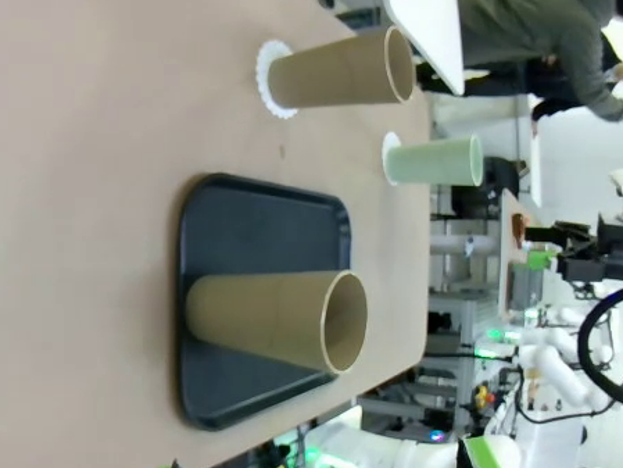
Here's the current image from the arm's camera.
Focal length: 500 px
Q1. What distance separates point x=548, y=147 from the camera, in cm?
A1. Around 425.9 centimeters.

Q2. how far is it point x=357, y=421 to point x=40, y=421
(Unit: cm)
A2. The distance is about 87.4 centimeters.

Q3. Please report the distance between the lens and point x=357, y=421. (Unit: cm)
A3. That's 109.2 centimeters.

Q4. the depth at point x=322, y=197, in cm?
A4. The camera is 67.0 centimeters from point x=322, y=197.

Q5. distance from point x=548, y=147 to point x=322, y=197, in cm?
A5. About 426.1 centimeters, straight-line.

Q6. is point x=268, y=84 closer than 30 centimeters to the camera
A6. no

